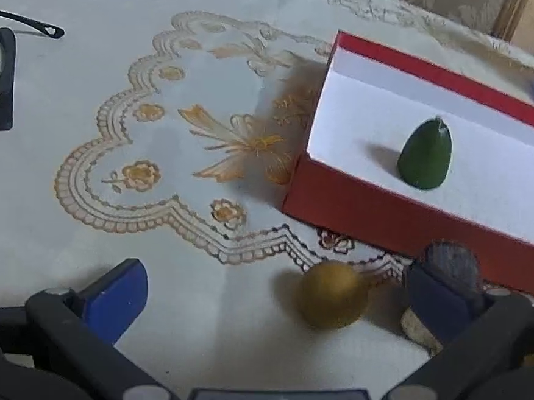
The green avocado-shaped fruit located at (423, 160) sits 247 mm from the camera.
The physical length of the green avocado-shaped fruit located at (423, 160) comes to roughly 41 mm.
